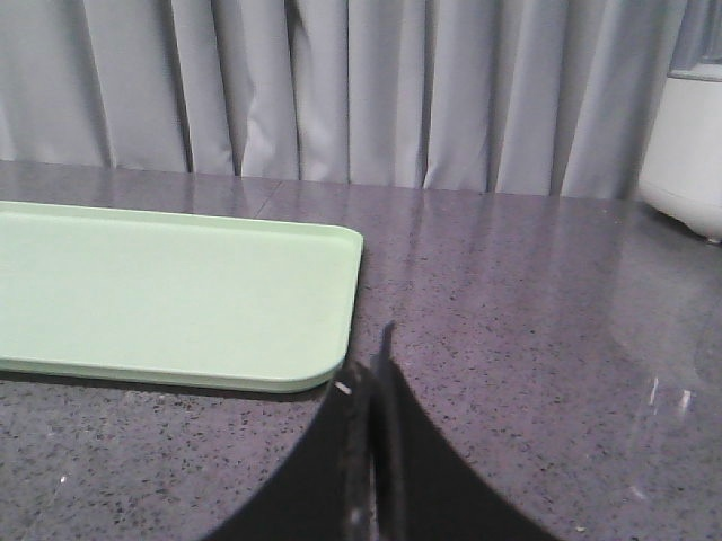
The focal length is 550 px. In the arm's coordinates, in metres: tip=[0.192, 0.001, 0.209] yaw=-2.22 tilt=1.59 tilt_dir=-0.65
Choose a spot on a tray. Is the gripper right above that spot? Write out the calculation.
Tray: pixel (133, 295)
Spot straight below the gripper: below the picture
Offset right in the picture ~ -0.156 m
Offset up in the picture ~ 0.254 m
Picture right, in the arm's axes = (cos(yaw), sin(yaw)) = (cos(-2.22), sin(-2.22)) = (-0.605, -0.797)
Picture up, in the arm's axes = (-sin(yaw), cos(yaw)) = (0.797, -0.605)
Move = offset right * picture right + offset up * picture up = -0.156 * (-0.605, -0.797) + 0.254 * (0.797, -0.605) = (0.297, -0.029) m
Goal = tip + move = (0.192, 0.001) + (0.297, -0.029) = (0.489, -0.028) m
Distance to move = sqrt(0.297**2 + (-0.029)**2) = 0.298 m
Lined up (within 0.02 m)? 0.298 >= 0.02, so no
